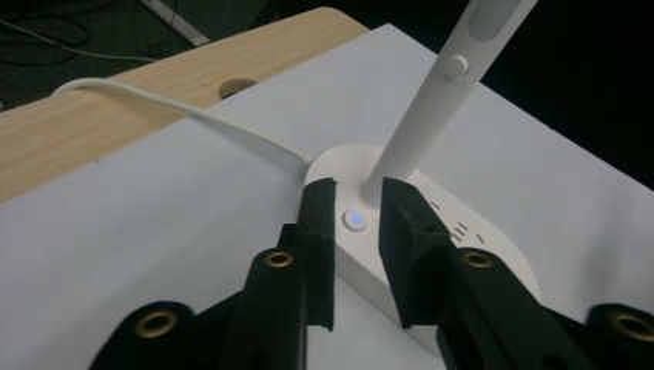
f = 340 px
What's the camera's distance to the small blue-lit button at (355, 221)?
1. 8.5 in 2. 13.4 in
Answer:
1.
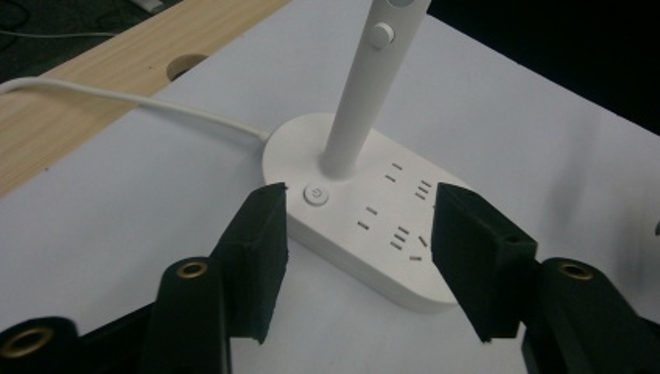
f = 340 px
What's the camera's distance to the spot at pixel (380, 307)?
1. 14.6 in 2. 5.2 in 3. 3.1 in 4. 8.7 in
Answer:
4.
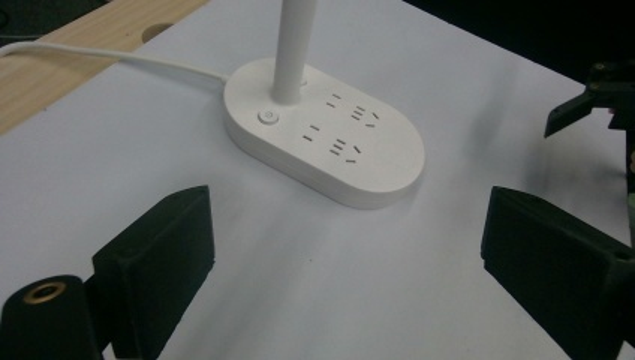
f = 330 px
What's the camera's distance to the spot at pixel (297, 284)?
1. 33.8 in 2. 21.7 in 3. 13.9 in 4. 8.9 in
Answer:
4.
